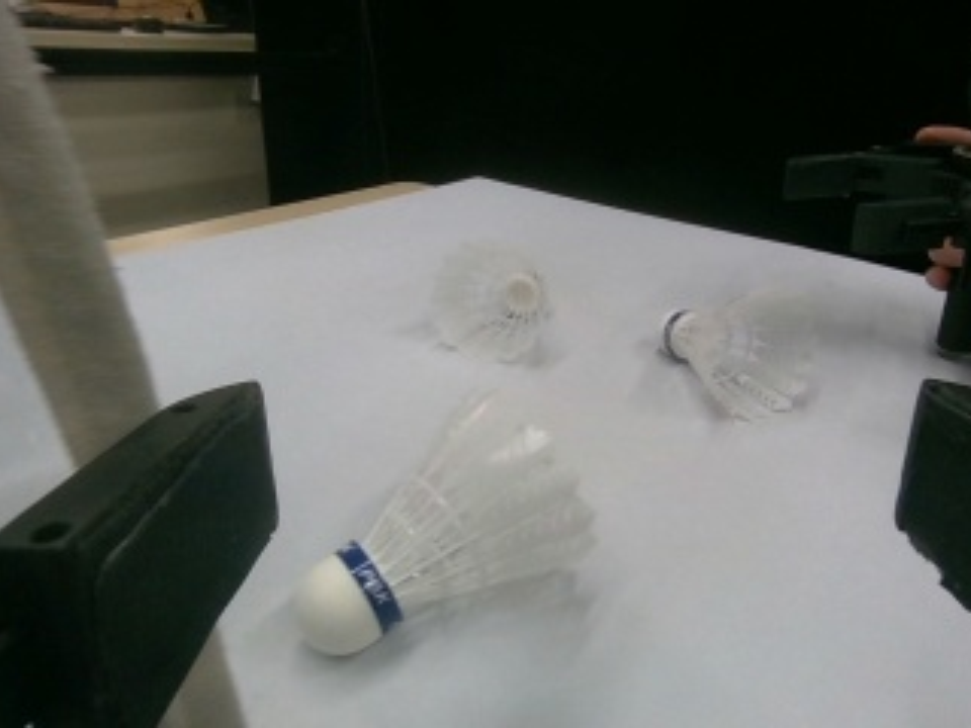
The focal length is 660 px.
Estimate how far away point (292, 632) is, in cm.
18.9
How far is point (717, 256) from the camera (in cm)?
53.3
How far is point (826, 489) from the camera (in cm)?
26.8
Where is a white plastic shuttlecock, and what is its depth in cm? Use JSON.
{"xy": [480, 526], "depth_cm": 18.0}
